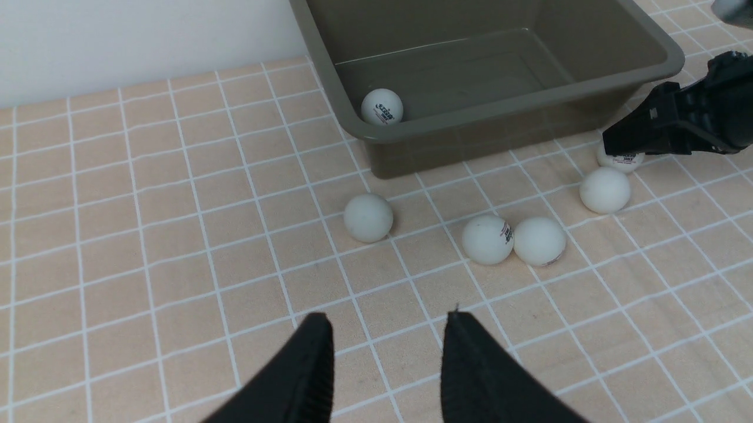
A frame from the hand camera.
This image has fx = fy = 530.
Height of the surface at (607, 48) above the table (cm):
5.4
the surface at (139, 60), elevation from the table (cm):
2.1
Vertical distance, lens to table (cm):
36.8
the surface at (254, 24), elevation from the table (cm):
4.0
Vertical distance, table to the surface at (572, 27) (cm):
4.1
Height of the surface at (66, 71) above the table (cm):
2.1
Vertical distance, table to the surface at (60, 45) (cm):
5.0
